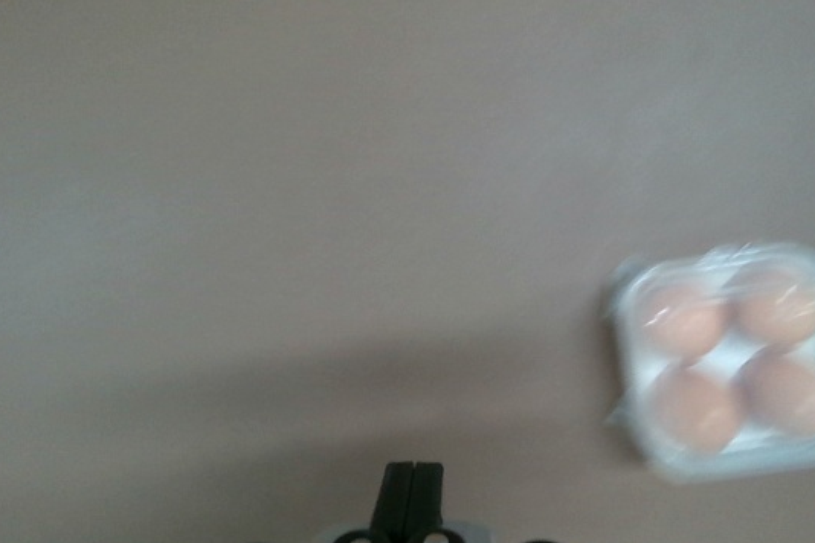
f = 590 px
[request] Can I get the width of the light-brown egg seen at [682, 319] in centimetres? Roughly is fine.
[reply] around 4 cm
